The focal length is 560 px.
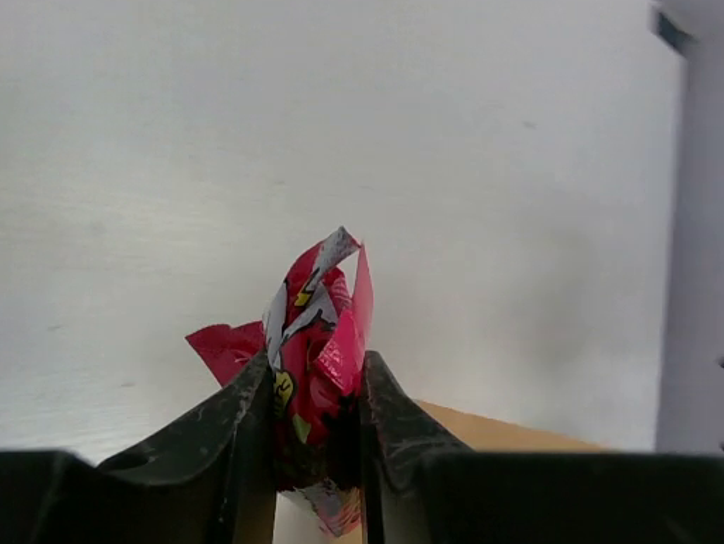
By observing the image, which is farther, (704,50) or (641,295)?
(704,50)

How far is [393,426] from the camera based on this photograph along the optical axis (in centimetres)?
9.0

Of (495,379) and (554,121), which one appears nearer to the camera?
(495,379)

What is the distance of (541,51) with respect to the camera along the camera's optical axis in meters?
0.54

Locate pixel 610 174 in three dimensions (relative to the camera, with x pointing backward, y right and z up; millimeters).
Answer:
(-649, 285, 112)

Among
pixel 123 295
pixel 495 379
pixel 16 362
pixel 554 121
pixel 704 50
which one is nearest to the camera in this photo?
pixel 16 362

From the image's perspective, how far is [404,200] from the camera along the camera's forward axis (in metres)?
0.42

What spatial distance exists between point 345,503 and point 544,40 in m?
0.53

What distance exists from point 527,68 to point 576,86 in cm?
9.5

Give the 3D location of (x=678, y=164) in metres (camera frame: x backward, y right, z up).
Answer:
(-0.800, 0.447, 0.151)

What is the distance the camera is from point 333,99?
1.203 ft

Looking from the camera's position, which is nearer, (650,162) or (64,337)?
(64,337)

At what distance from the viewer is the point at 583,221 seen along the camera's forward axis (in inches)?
24.10

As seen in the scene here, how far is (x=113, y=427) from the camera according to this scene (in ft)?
0.91

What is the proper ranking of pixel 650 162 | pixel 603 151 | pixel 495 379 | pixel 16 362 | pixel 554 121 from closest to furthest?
1. pixel 16 362
2. pixel 495 379
3. pixel 554 121
4. pixel 603 151
5. pixel 650 162

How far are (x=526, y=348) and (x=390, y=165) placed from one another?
24.9 cm

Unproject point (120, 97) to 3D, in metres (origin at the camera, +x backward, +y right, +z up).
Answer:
(-0.274, -0.120, 0.087)

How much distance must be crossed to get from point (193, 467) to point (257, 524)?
4.1cm

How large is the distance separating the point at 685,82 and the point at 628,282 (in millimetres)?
316

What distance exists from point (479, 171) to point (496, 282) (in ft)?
0.33

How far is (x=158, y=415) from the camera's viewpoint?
0.958ft

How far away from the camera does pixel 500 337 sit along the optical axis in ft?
1.68

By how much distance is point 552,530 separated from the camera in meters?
0.03
